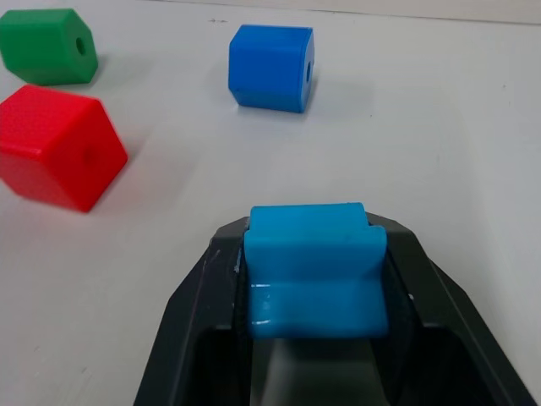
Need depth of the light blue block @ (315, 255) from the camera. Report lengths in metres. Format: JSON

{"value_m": 0.069}

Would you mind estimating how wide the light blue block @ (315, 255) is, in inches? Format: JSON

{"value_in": 1.1}

